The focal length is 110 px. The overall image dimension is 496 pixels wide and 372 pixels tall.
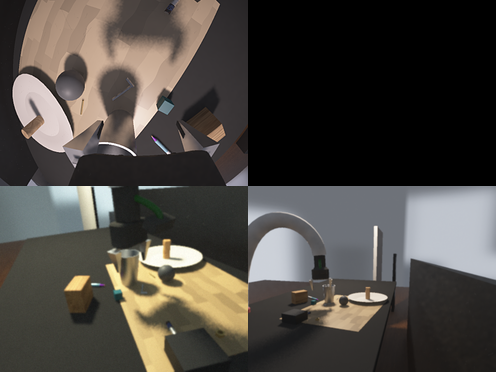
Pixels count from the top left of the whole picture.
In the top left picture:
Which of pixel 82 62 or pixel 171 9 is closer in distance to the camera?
pixel 171 9

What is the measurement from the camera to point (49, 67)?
216 millimetres

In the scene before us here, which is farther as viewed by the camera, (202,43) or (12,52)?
(12,52)

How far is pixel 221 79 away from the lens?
0.179 metres

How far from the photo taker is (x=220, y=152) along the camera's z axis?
0.262 m

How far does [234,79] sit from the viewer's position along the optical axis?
172mm

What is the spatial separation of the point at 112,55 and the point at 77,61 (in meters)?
0.073

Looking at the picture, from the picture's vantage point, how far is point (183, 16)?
14.8 cm

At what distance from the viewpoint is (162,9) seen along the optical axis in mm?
150

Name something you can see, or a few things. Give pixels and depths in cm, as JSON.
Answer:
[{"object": "cup", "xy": [118, 135], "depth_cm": 14.8}, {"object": "ball", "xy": [70, 84], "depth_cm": 16.8}, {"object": "battery", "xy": [172, 4], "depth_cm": 13.5}, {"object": "block", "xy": [207, 124], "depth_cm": 17.0}, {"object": "cube", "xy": [164, 105], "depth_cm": 19.1}, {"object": "pen", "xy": [160, 145], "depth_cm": 24.8}]

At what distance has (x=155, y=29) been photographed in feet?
0.544

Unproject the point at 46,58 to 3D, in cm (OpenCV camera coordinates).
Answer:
(-17.9, -7.6, 20.9)

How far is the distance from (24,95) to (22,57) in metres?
0.114

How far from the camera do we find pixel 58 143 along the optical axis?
0.294 meters

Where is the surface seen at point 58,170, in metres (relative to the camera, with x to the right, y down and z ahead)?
(-0.357, 0.410, 0.426)

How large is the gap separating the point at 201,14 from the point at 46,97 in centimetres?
38.7

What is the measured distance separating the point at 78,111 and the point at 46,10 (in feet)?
0.831

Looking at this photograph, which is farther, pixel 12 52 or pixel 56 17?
pixel 12 52
